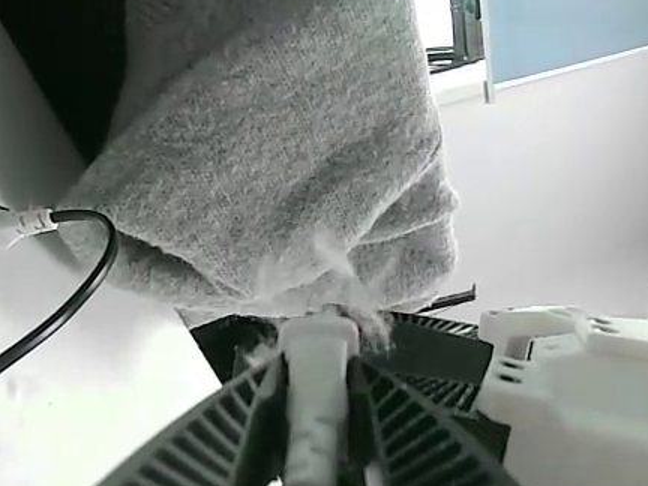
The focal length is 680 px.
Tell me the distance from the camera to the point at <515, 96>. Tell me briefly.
It's about 249.7cm away.
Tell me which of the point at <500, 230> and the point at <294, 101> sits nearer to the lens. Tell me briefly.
The closer one is the point at <294, 101>.
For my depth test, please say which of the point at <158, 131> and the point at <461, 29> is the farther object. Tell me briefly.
The point at <461, 29> is farther.
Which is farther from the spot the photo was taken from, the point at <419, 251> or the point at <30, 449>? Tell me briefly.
The point at <419, 251> is further away.
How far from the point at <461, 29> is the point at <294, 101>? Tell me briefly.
~203.8cm
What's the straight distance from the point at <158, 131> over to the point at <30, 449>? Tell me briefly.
approx 17.0cm
